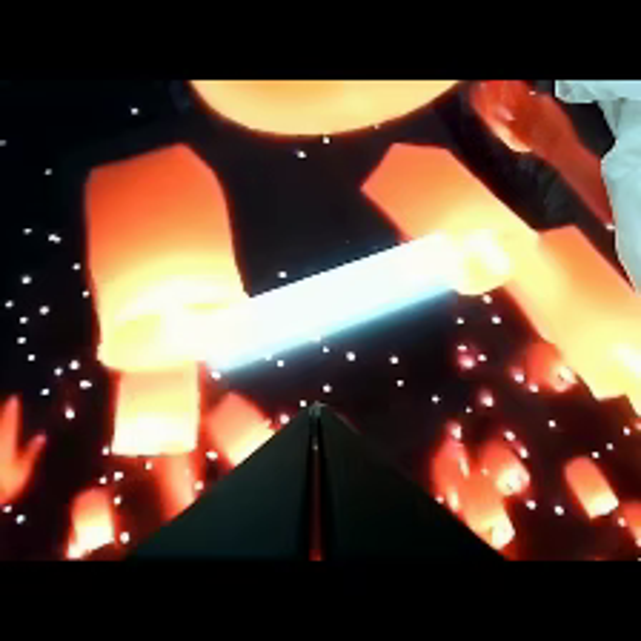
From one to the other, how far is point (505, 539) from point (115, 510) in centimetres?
27.7

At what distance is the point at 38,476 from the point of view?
1.582 ft

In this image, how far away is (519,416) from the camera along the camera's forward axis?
20.63 inches

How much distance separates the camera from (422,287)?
1.819ft

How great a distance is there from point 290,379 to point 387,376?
0.245ft

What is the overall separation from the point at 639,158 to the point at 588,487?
0.930ft

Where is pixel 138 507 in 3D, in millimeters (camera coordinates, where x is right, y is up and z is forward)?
(-112, -124, 482)

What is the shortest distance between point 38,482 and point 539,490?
360 mm

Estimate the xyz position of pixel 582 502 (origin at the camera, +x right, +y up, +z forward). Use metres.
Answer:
(0.208, -0.126, 0.505)

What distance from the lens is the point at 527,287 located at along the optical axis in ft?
1.825

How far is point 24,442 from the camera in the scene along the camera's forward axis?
48.9 cm

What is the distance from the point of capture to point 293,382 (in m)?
0.520

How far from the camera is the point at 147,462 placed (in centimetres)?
49.4

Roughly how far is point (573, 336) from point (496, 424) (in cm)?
9.9

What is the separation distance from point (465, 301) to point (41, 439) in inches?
13.33

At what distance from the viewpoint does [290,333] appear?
533 mm

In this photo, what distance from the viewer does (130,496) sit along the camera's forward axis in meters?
0.484

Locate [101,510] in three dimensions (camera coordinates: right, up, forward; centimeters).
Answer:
(-13.8, -12.5, 47.9)
